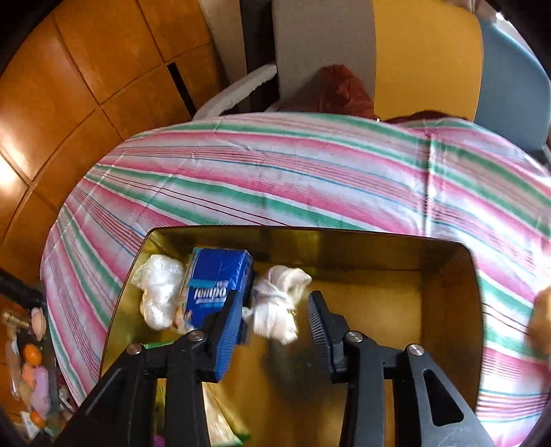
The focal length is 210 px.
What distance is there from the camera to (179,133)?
1.124 feet

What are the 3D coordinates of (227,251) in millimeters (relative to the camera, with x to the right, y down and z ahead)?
(-37, 9, 163)

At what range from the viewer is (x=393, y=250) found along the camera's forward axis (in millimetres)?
130

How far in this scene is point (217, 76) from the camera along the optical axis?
0.906m

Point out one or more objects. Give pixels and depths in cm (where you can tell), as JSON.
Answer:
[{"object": "tissue pack", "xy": [215, 285], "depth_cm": 14.8}, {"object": "cloth knot", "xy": [276, 306], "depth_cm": 13.6}, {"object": "tray", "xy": [458, 309]}, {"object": "table", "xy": [276, 179], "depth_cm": 22.6}]

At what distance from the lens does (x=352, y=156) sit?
22.2 cm

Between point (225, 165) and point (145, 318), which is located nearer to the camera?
point (145, 318)

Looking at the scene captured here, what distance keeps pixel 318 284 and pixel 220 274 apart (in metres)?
0.075

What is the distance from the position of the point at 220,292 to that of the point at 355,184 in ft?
0.541

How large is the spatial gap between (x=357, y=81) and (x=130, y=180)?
708 millimetres

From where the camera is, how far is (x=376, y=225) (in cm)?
17.5

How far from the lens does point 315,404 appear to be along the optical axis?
0.375ft

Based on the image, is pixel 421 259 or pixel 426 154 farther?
pixel 426 154

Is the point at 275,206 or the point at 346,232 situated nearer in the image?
the point at 346,232

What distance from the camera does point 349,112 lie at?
1.638ft

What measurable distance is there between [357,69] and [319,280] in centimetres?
72.9

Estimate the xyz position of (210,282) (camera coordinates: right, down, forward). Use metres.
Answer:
(-0.047, 0.031, 0.150)

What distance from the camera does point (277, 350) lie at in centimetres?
14.1
